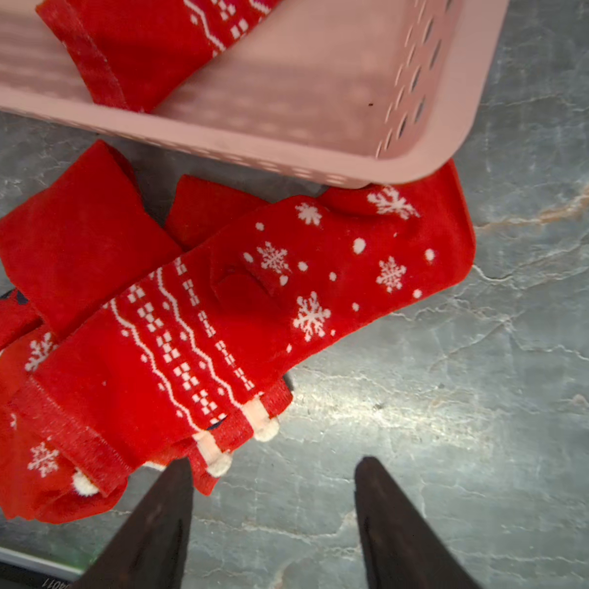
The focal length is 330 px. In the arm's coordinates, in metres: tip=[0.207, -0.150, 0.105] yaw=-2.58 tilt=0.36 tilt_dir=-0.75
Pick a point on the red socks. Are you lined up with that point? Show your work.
Red socks: pixel (198, 317)
Where the gripper would land: (280, 373)
Offset right in the picture ≈ -0.041 m
Offset up in the picture ≈ 0.028 m
Picture right, in the arm's axes = (cos(yaw), sin(yaw)) = (cos(-2.58), sin(-2.58)) = (-0.846, -0.533)
Picture up, in the arm's axes = (-sin(yaw), cos(yaw)) = (0.533, -0.846)
Move = offset right * picture right + offset up * picture up = -0.041 * (-0.846, -0.533) + 0.028 * (0.533, -0.846) = (0.050, -0.002) m
Target = tip + move = (0.207, -0.150) + (0.050, -0.002) = (0.257, -0.152) m
Distance to move = sqrt(0.050^2 + (-0.002)^2) = 0.050 m
Lined up (within 0.02 m)? 0.050 >= 0.02, so no
